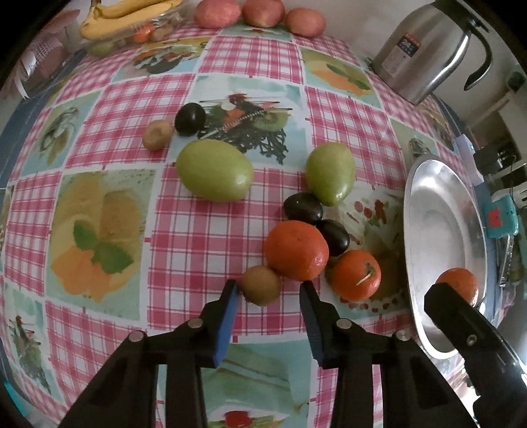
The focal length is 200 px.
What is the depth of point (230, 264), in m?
0.135
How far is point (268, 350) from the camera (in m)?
0.126
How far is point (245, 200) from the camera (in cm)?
14.7
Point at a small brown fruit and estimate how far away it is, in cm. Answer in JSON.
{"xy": [260, 285], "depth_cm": 11.2}
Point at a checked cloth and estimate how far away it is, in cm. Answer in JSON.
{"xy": [257, 59], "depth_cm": 18.6}
